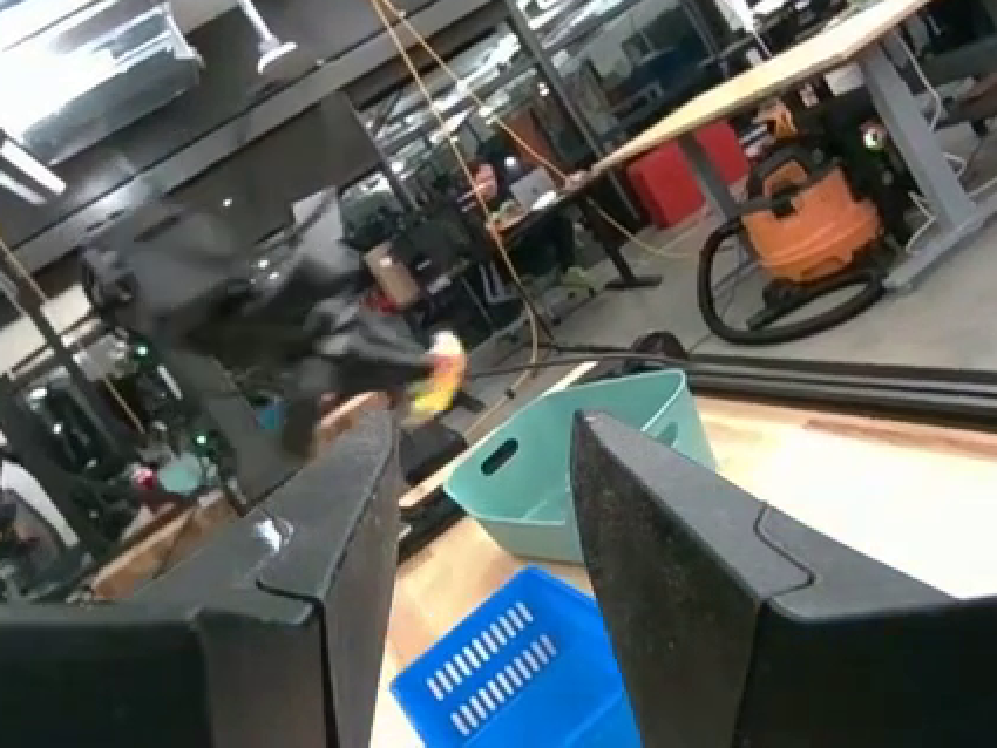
[request] Estimate the distance from the fingertips to the blue basket at [514, 681]. Give it in cm.
[reply] 40.0 centimeters
